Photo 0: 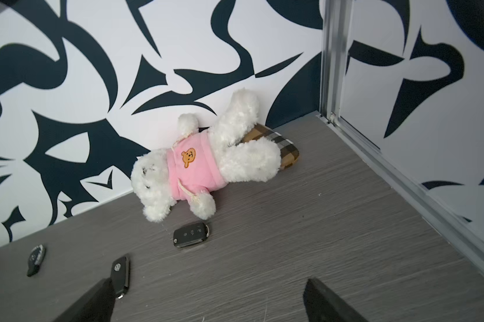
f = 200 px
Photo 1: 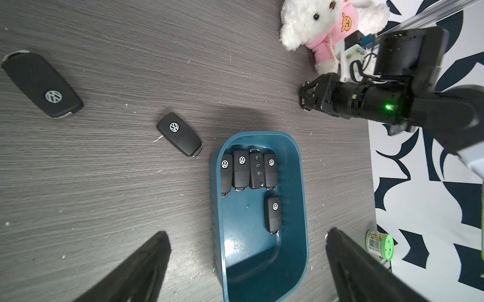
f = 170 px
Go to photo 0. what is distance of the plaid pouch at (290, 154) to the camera Approximately 38.8 cm.
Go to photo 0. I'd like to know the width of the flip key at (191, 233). roughly 3.9 cm
